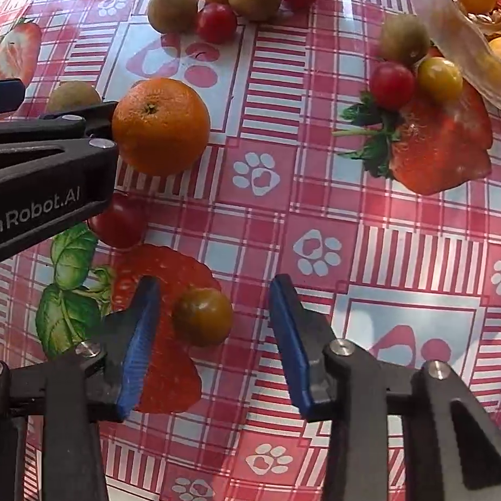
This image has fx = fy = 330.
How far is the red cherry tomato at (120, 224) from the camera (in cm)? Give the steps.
Physical size ≈ 2.2 cm
Endpoints: (105, 243), (141, 201)
Size in the image = √((141 - 105)² + (243 - 201)²) = 55 px
Distance from the camera = focal length · physical size / size in the image = 330 · 2.2 / 55 = 13.2 cm
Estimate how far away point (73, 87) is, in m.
0.137
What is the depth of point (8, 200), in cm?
6.3
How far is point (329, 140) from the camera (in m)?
0.135
